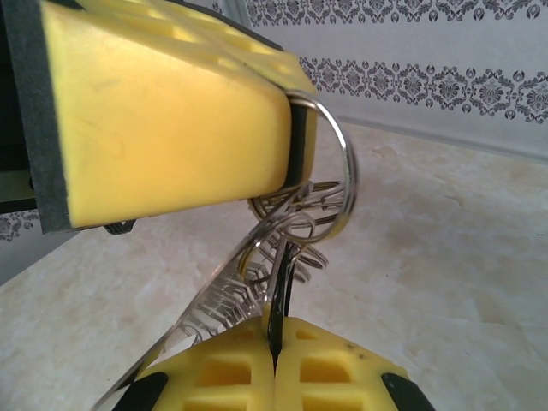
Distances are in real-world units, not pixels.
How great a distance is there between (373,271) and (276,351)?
13.70 inches

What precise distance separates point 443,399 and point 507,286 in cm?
13.7

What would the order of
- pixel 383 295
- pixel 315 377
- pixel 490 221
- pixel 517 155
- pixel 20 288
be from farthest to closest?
pixel 20 288
pixel 517 155
pixel 490 221
pixel 383 295
pixel 315 377

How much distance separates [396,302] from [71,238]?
596 mm

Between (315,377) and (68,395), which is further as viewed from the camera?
(68,395)

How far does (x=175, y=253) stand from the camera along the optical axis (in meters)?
0.51

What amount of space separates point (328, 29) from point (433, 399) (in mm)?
590

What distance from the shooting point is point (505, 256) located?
0.37m

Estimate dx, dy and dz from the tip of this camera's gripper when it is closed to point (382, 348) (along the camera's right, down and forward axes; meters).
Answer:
(0.106, 0.101, 0.236)

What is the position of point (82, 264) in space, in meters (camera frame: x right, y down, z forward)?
(-0.315, 0.091, 0.550)

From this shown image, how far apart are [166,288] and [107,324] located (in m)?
0.09

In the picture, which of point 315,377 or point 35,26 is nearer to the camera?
point 35,26

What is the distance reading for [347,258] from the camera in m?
0.42

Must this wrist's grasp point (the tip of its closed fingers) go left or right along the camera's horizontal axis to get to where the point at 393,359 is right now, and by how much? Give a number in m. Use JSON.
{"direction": "right", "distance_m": 0.113}

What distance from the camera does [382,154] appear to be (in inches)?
21.96

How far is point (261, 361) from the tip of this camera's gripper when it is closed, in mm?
26

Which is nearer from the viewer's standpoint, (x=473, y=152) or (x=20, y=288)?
(x=473, y=152)

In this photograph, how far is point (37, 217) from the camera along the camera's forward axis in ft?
2.00

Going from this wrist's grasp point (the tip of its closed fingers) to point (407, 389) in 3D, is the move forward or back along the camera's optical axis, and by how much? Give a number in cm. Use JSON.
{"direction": "back", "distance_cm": 3.5}

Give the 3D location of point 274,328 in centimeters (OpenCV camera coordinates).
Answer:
(0.0, 2.8, 7.9)

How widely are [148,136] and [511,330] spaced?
375mm

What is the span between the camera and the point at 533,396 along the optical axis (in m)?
0.27

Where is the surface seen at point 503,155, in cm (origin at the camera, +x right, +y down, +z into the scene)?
(33.1, -7.8, 48.2)

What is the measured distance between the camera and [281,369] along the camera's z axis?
65 millimetres

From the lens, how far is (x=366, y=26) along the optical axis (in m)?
0.56

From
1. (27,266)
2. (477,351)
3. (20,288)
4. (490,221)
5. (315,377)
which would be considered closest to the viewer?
(315,377)

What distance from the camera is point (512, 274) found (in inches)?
13.75
